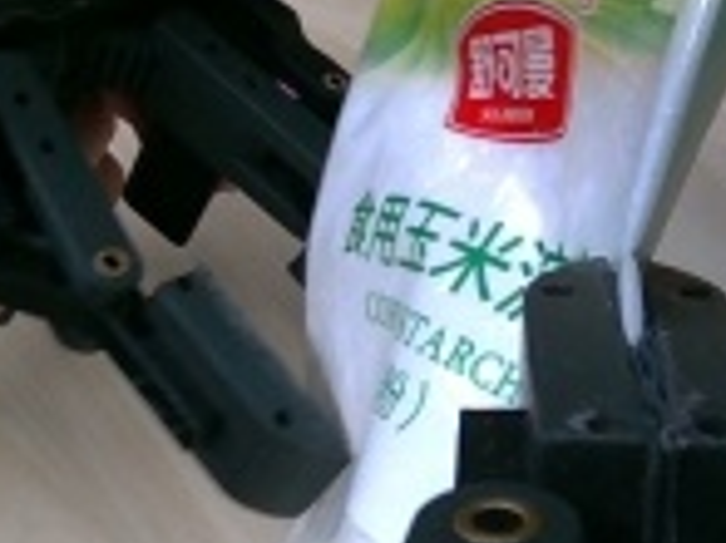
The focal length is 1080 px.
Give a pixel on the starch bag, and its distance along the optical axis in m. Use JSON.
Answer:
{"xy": [501, 194], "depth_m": 0.133}

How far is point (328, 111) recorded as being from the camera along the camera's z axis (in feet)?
0.730

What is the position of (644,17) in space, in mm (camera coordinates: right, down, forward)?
(29, -26, 107)

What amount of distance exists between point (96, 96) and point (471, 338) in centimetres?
12.0

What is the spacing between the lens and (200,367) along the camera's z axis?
17.0 centimetres

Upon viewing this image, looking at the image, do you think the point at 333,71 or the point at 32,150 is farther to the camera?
the point at 333,71

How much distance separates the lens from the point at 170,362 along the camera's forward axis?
0.173 metres

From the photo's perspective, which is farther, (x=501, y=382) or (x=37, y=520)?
(x=37, y=520)

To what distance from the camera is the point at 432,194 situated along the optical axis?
146mm

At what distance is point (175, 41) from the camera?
21.8cm

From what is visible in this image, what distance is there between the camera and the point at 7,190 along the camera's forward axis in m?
0.183

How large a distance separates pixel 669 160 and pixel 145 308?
103 millimetres

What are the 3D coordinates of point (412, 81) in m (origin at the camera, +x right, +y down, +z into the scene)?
(0.008, -0.028, 0.159)

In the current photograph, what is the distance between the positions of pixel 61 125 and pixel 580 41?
0.101 meters

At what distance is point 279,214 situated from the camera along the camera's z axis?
22.2cm

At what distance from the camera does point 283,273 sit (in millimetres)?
301

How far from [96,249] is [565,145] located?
8.4 cm

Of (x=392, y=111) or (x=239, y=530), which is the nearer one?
(x=392, y=111)
